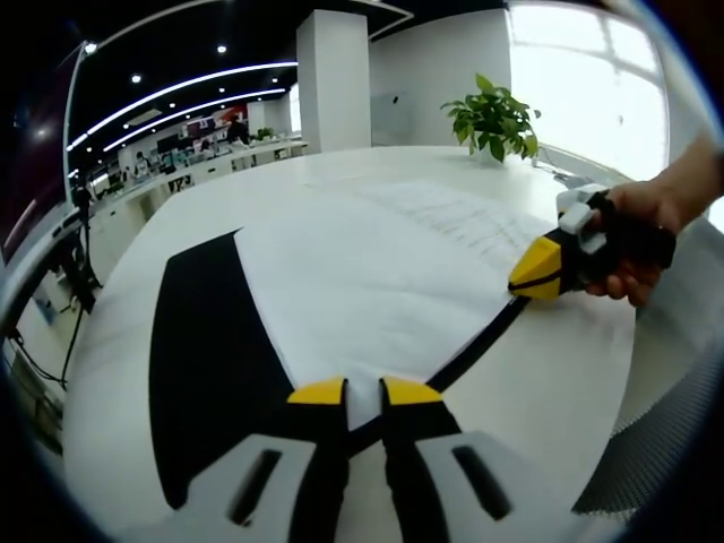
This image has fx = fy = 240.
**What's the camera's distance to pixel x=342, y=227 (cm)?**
Around 27.7 centimeters

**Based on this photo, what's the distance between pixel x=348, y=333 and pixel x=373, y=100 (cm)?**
Around 403.0 centimeters

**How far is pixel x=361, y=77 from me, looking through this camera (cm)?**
Around 227.0 centimeters

